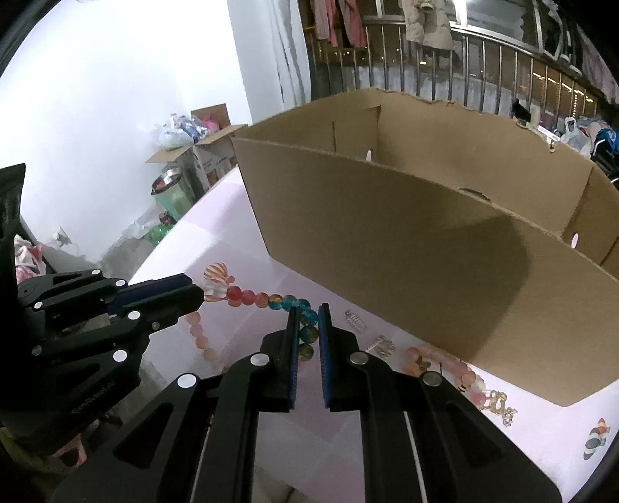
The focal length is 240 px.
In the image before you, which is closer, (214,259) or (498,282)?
(498,282)

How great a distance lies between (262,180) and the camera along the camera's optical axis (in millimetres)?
139

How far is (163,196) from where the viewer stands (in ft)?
3.18

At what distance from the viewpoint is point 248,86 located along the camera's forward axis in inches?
37.28

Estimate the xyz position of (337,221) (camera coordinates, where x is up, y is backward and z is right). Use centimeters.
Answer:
(1.8, -12.5, 1.6)

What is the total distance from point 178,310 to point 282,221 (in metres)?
0.09

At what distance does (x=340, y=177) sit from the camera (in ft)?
0.33

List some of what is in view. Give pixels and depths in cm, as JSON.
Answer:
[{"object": "cardboard box", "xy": [426, 240], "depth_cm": 9.2}]

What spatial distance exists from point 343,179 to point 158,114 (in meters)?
1.54

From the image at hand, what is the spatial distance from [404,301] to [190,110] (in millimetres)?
1654

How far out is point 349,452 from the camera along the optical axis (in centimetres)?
10.3

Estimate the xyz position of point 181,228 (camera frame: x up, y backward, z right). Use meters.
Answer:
(0.037, -0.279, -0.165)

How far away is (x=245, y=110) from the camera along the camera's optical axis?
1037 mm

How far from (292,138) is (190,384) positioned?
173 mm

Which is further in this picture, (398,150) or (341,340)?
(398,150)

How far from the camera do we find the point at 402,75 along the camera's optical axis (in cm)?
153.2

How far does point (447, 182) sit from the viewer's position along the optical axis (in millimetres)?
255

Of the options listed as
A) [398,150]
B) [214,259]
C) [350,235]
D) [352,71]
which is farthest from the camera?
[352,71]
